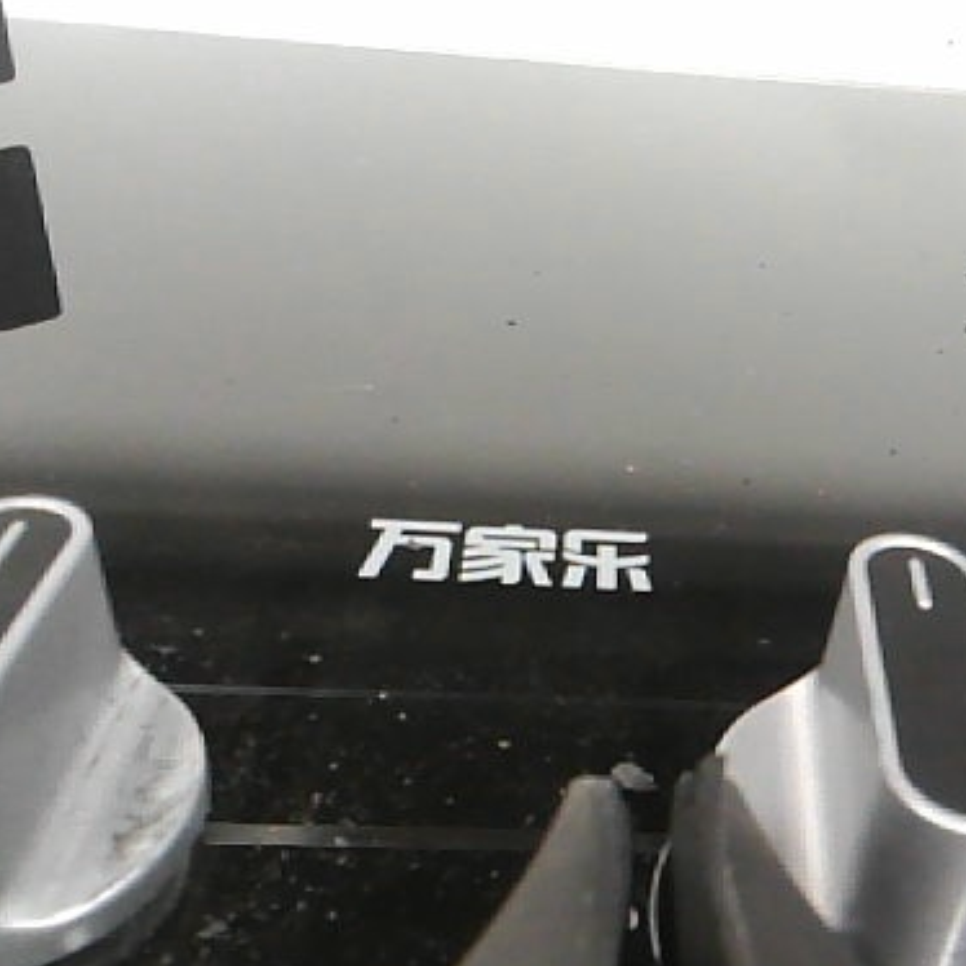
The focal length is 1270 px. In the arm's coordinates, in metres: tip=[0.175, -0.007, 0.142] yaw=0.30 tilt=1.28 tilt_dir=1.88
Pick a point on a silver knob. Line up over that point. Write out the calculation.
Silver knob: at (925, 770)
Where the gripper would land: (650, 871)
Error right in the picture: about 0.027 m
Error up in the picture: about 0.008 m
Picture right, in the arm's axes = (cos(yaw), sin(yaw)) = (cos(0.30), sin(0.30)) = (0.955, 0.296)
Picture up, in the arm's axes = (-sin(yaw), cos(yaw)) = (-0.296, 0.955)
Move = error right * picture right + error up * picture up = 0.027 * (0.955, 0.296) + 0.008 * (-0.296, 0.955) = (0.023, 0.016) m
Target = tip + move = (0.175, -0.007) + (0.023, 0.016) = (0.198, 0.009) m
Length of the move = sqrt(0.023^2 + 0.016^2) = 0.028 m
Lined up already (within 0.02 m)? 0.028 >= 0.02, so no
